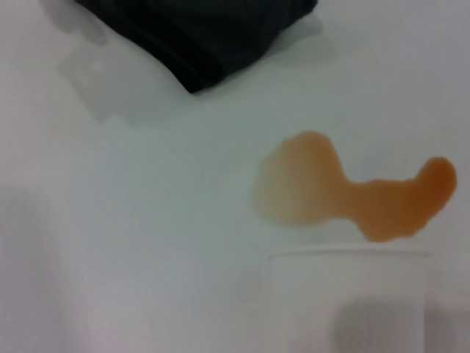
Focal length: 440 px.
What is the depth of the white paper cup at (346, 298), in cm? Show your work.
True size ≈ 8.0 cm
Opposite edges: (270, 298), (424, 298)
Apparent size = 424 - 270 = 154 px
Depth = focal length × true size / apparent size = 440 × 8.0 / 154 = 22.9 cm
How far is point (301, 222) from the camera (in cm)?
24.9
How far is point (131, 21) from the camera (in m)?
0.283
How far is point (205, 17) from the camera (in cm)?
27.1
